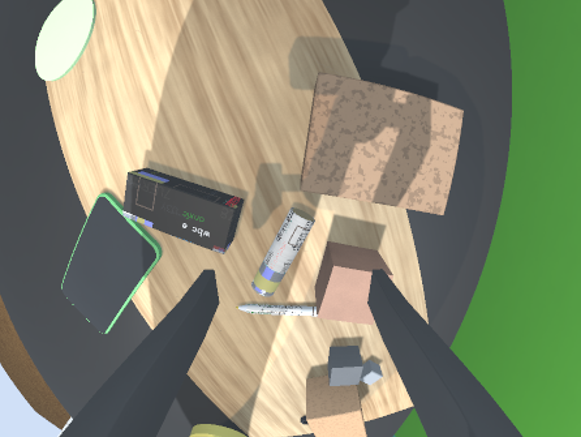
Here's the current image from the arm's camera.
Comparing the box at pixel (x=379, y=145) with the pen at pixel (x=279, y=309), the object at greater depth is the pen.
The depth of the cube at pixel (x=347, y=283) is 153 mm.
The nearer to the camera, of the block at pixel (x=344, y=365) and point (x=293, y=25), is point (x=293, y=25).
From the camera's viewpoint, the farther of point (x=400, y=240) and point (x=502, y=320) is point (x=502, y=320).
Measured in 3D, the distance from the battery at pixel (x=283, y=252) to the box at pixel (x=379, y=145) is 90 mm.
The range from the camera to the battery at pixel (x=283, y=252) is 172 mm.
